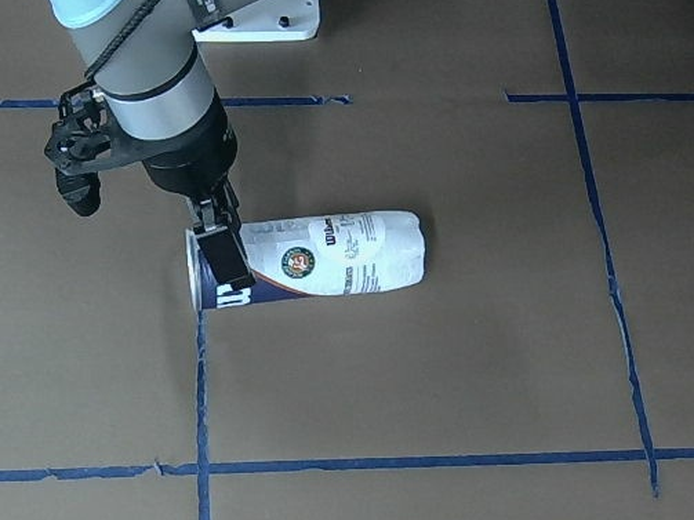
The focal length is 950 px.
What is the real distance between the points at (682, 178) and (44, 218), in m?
0.65
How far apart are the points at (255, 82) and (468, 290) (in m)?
0.32
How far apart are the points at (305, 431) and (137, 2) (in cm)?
40.4
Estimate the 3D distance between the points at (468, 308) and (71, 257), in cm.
38.4
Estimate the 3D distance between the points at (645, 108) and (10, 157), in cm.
66.7
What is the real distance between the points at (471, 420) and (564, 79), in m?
0.41
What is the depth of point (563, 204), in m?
0.96
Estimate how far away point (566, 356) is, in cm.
88.9
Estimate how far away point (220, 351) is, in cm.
88.1
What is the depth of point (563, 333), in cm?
90.6
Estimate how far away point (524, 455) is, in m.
0.85
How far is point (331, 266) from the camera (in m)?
0.85
